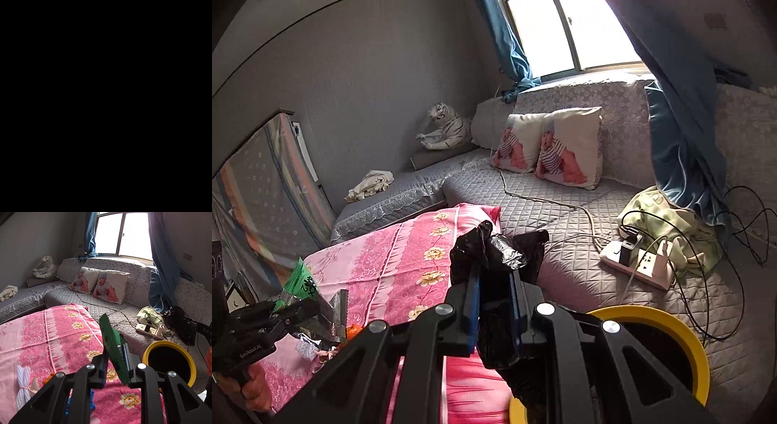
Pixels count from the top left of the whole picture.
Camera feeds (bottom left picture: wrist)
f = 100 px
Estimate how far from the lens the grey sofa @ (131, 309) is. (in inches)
37.9 inches
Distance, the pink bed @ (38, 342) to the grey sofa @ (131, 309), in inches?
33.2 inches
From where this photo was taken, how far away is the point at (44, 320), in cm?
42.1 centimeters
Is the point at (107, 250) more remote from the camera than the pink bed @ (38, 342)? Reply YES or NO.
YES
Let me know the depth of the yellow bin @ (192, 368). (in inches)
10.7 inches
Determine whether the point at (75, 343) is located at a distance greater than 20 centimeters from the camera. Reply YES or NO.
YES
